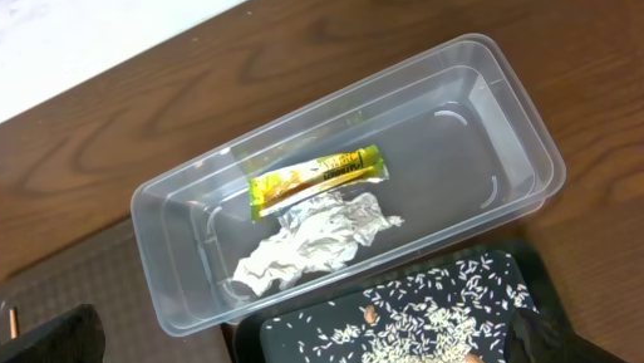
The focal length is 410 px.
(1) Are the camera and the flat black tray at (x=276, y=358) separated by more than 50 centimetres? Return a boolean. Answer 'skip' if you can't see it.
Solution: false
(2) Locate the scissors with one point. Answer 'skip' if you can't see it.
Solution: skip
